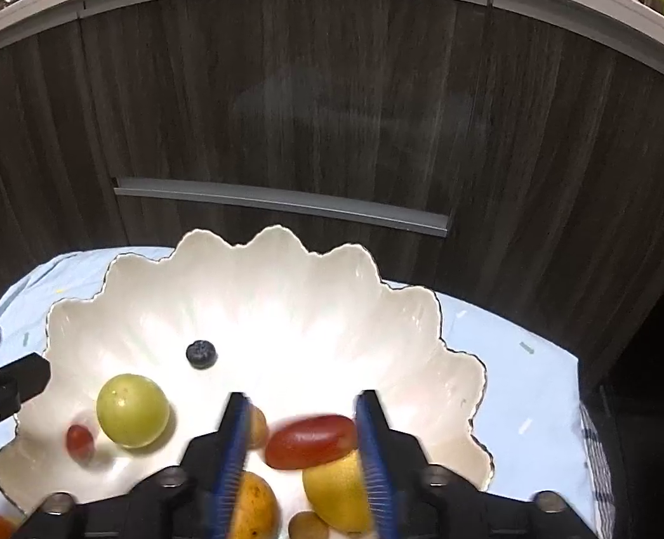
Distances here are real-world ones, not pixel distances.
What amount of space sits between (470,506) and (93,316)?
0.267 metres

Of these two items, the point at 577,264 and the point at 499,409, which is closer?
the point at 499,409

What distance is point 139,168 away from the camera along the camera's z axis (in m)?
0.603

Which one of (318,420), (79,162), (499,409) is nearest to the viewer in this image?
(318,420)

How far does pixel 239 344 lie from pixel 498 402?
200 mm

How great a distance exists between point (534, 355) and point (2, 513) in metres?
0.422

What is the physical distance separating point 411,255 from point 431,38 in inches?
12.93

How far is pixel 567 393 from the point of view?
25.3 cm

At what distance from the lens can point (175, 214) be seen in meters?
0.648

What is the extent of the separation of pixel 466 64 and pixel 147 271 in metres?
0.422

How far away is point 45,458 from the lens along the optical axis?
0.166m

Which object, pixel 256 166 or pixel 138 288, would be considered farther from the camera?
pixel 256 166

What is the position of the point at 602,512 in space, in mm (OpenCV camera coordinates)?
(192, 160, 182)

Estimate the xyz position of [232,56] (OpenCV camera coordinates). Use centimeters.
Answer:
(-12.8, -29.2, 46.1)

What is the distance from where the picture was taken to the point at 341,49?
436 millimetres

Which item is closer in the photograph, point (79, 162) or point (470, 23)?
point (470, 23)

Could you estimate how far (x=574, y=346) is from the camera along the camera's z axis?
64.4 centimetres

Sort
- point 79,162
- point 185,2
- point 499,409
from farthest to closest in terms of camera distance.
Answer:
point 79,162 > point 185,2 > point 499,409

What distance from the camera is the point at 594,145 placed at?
426 mm

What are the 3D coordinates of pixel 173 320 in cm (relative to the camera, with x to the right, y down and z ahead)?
(-12.0, 3.8, 27.8)

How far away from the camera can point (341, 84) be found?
46.6 centimetres

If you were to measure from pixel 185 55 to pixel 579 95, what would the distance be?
0.530m

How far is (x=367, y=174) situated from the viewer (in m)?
0.542
